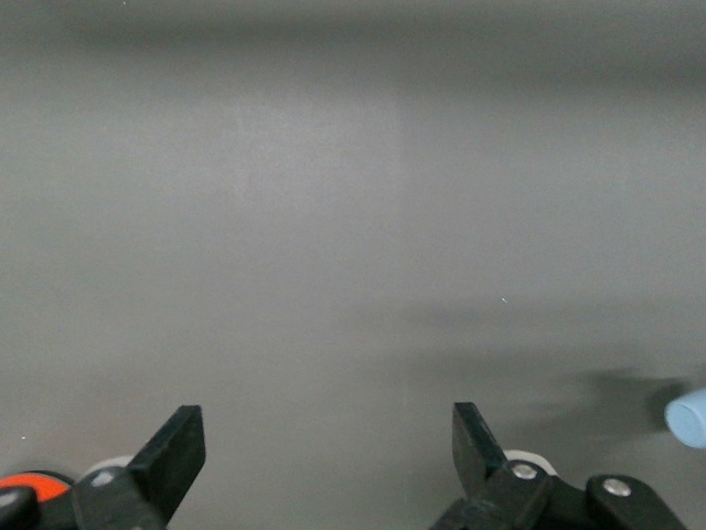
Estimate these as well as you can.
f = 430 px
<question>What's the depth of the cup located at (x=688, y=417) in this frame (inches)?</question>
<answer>That's 20 in.</answer>
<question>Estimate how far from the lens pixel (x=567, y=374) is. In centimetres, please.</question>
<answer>Maybe 59 cm.</answer>
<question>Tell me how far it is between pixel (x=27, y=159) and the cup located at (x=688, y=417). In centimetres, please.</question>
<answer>90 cm</answer>
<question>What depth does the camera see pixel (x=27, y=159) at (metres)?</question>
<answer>It's roughly 0.57 m from the lens.</answer>
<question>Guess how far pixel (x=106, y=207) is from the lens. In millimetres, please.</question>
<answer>Roughly 575 mm from the viewpoint.</answer>
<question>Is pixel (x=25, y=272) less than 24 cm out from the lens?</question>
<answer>no</answer>
